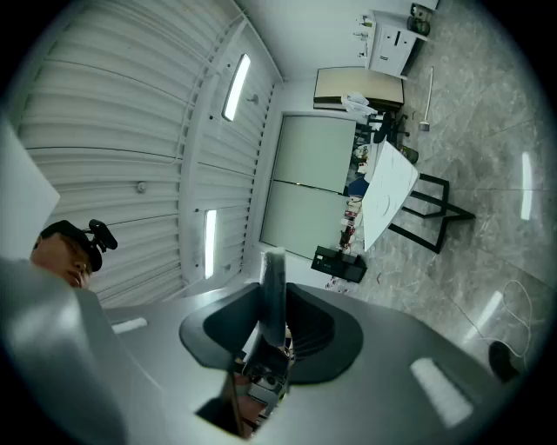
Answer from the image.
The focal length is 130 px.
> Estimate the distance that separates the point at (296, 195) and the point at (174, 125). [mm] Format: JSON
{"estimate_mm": 2977}
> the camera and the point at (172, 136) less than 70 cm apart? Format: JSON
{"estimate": false}
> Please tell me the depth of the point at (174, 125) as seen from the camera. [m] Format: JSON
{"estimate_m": 1.239}
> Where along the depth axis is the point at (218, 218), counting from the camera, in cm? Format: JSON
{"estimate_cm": 261.0}
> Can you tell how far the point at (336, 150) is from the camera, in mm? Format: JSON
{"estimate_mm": 2883}
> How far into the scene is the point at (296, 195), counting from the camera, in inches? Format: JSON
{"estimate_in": 137.0}
